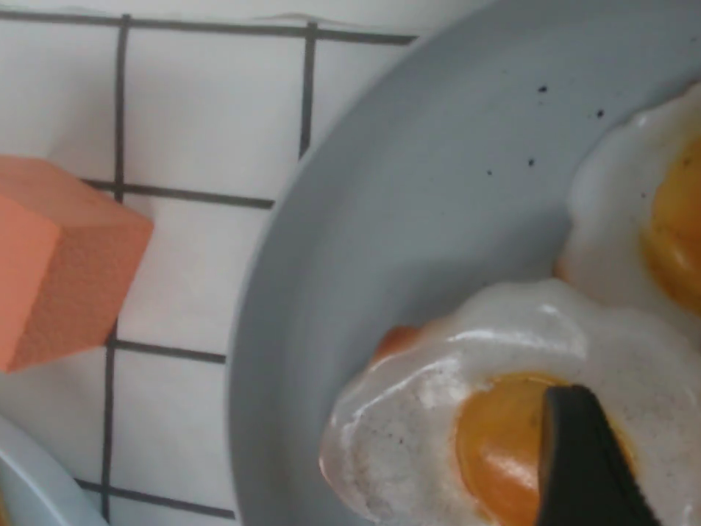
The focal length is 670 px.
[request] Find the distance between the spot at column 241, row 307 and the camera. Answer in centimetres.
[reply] 14.8 centimetres
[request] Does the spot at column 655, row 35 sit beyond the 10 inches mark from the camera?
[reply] no
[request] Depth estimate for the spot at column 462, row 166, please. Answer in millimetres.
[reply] 145 millimetres
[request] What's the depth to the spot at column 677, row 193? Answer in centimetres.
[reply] 12.6 centimetres
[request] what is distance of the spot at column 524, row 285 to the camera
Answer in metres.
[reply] 0.133 metres
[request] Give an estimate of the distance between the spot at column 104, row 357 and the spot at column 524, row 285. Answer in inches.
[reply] 4.4 inches
